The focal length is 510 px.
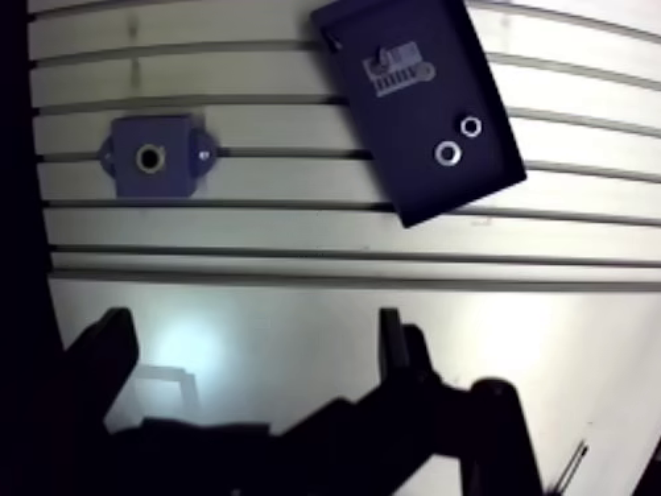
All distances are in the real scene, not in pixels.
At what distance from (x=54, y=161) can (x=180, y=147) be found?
15.7cm

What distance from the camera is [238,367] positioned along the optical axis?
533mm

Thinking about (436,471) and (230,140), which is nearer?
(230,140)

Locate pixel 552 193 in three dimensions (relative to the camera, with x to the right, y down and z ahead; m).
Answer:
(0.221, -0.056, 0.470)

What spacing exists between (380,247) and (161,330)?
24.8 cm

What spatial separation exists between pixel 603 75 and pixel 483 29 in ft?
0.445

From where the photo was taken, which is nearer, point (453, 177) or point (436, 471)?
point (453, 177)

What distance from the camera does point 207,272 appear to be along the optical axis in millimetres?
506

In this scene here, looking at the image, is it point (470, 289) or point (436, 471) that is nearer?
point (470, 289)

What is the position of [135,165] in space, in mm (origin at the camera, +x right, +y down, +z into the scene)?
(-181, -77, 440)

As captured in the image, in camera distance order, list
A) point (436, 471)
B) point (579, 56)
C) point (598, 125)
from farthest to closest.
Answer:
point (436, 471) → point (598, 125) → point (579, 56)

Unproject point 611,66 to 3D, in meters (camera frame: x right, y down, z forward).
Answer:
(0.275, -0.182, 0.420)

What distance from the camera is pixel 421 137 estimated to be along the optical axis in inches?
17.64

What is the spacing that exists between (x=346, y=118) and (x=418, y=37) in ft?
0.325

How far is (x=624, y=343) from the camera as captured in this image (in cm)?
52.1

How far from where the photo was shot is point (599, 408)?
55.4 cm

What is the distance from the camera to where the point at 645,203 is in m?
0.470

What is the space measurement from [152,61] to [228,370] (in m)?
0.329

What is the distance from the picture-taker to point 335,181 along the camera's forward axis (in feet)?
1.545

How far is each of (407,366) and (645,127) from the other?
47.4cm

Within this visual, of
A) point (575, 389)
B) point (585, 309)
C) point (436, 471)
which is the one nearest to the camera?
point (585, 309)

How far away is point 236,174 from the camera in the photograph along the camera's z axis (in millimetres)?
470

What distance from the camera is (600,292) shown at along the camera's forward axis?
0.498 metres
